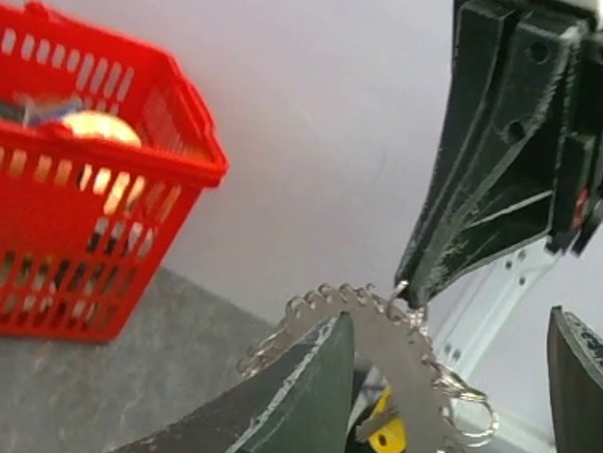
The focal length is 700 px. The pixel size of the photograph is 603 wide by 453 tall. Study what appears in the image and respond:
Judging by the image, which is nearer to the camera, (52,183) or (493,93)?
(493,93)

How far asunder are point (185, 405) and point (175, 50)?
0.438 meters

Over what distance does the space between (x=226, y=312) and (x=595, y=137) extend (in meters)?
0.686

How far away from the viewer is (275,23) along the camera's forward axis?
868 millimetres

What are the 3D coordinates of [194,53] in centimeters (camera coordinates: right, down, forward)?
(-12.5, -21.4, 91.1)

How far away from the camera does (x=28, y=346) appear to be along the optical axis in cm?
74.2

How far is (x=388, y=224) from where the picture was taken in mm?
895

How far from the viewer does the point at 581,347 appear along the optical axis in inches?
4.28

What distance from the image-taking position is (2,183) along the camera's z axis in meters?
0.631

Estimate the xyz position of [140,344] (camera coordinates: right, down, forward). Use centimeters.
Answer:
(-16.7, 12.8, 80.0)

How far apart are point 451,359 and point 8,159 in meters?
0.397

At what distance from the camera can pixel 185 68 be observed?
3.017ft

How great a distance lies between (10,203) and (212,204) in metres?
0.340

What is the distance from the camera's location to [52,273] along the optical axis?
27.60 inches

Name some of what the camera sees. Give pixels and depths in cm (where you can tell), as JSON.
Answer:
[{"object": "keyring", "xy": [409, 397]}, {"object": "yellow key", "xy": [387, 432], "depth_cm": 29.5}]

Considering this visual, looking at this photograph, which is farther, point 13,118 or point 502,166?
point 13,118

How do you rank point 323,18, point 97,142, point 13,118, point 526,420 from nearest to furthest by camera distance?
1. point 97,142
2. point 13,118
3. point 323,18
4. point 526,420

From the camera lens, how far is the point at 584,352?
4.19 inches
